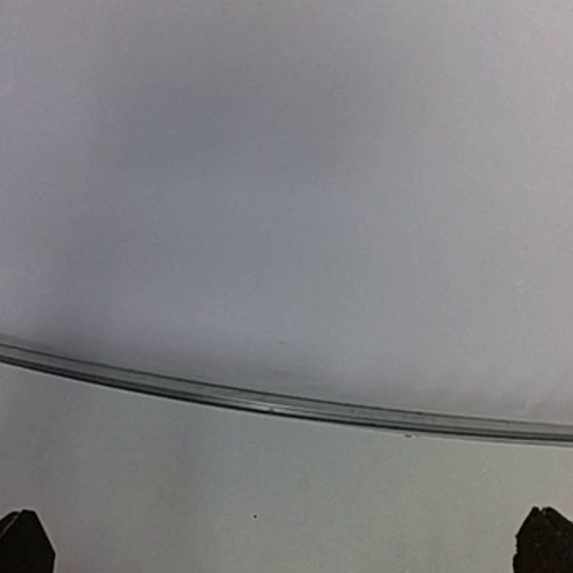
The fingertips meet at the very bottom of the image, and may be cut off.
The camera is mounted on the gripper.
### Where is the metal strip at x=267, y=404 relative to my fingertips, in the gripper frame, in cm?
left 1.2 cm, down 19.3 cm and forward 28.1 cm

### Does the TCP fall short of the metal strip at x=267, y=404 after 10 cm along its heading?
yes

